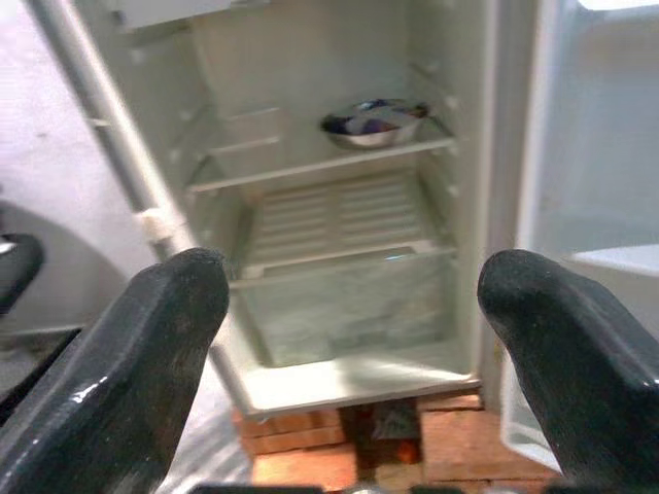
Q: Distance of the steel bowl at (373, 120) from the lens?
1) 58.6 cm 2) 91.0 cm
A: 1)
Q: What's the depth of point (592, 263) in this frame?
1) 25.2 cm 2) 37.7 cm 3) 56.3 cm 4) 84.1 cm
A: 2)
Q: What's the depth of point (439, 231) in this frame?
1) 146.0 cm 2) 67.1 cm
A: 2)
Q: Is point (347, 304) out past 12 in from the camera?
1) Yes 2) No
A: 1)
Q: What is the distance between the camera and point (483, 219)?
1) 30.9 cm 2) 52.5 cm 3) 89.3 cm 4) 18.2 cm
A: 2)
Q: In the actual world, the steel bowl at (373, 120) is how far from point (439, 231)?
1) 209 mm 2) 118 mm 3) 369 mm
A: 1)
